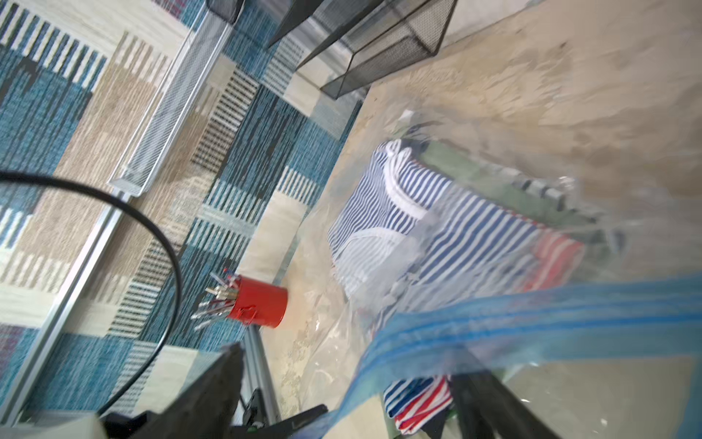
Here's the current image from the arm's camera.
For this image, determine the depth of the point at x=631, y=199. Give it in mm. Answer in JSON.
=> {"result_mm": 192}
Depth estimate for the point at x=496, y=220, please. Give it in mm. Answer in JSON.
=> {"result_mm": 224}
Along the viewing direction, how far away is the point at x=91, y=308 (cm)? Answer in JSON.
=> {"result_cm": 55.3}
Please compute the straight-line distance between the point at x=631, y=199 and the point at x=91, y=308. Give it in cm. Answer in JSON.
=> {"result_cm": 89.8}
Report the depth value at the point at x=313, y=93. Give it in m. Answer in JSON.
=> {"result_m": 0.694}
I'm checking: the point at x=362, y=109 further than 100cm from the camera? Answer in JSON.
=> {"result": false}
